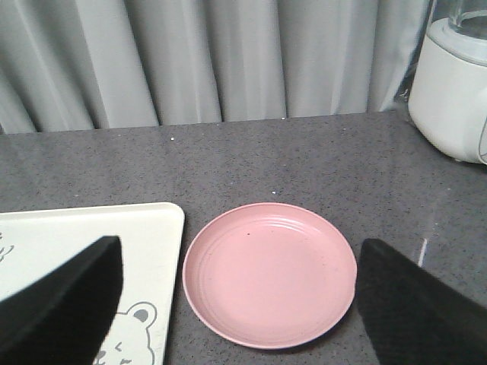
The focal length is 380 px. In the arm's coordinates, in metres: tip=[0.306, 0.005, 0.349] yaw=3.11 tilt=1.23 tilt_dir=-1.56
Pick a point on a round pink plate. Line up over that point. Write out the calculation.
Round pink plate: at (269, 269)
Where the gripper would land: below the picture
Offset right in the picture ~ 0.007 m
Offset up in the picture ~ 0.198 m
Picture right, in the arm's axes = (cos(yaw), sin(yaw)) = (cos(3.11), sin(3.11)) = (-1.000, 0.032)
Picture up, in the arm's axes = (-sin(yaw), cos(yaw)) = (-0.032, -1.000)
Move = offset right * picture right + offset up * picture up = 0.007 * (-1.000, 0.032) + 0.198 * (-0.032, -1.000) = (-0.013, -0.198) m
New position = tip + move = (0.306, 0.005) + (-0.013, -0.198) = (0.293, -0.193) m
Length of the move = sqrt((-0.013)**2 + (-0.198)**2) = 0.198 m
Lined up already (within 0.02 m)? 0.198 >= 0.02, so no
